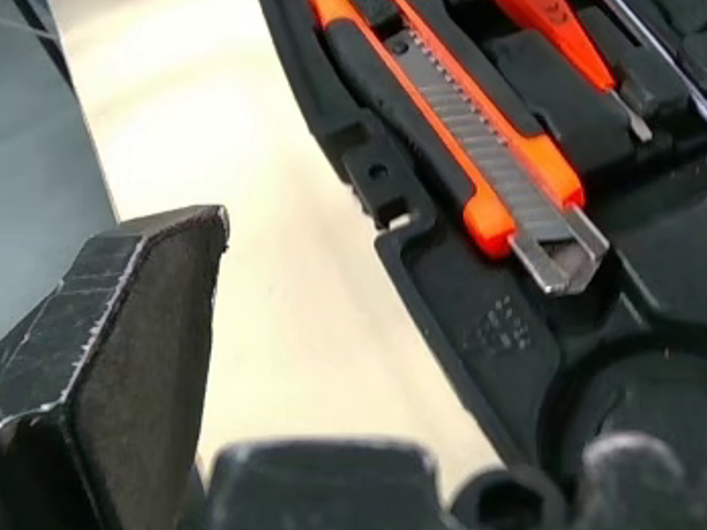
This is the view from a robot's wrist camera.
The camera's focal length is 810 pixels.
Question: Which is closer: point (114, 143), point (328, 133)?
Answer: Point (328, 133)

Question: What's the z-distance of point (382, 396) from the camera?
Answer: 19.4 centimetres

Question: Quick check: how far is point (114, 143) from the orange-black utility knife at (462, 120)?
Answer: 10.8 centimetres

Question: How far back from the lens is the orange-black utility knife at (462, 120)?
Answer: 21.0 centimetres

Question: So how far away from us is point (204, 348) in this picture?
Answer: 9.6 centimetres

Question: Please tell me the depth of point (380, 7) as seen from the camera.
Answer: 23.6 centimetres

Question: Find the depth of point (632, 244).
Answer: 18.8 centimetres

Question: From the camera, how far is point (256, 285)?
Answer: 21.6 centimetres

